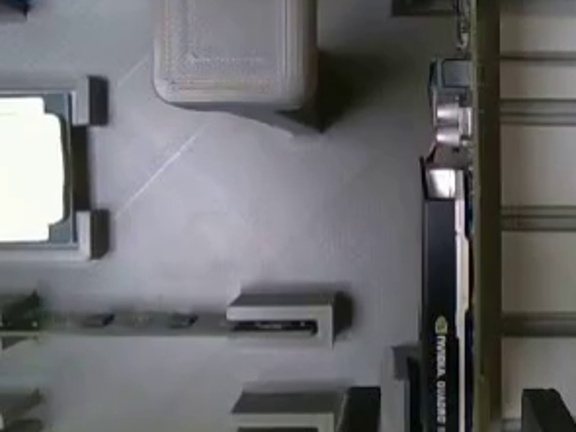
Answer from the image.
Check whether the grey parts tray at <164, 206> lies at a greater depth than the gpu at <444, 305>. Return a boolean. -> True
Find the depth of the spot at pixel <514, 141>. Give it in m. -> Roughly 0.273 m.
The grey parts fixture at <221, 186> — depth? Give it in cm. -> Roughly 28.3 cm.
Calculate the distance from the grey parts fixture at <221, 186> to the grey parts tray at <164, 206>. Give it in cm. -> Roughly 2.2 cm.
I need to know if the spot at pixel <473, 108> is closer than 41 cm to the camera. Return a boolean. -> True
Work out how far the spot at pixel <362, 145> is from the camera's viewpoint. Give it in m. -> Roughly 0.276 m.
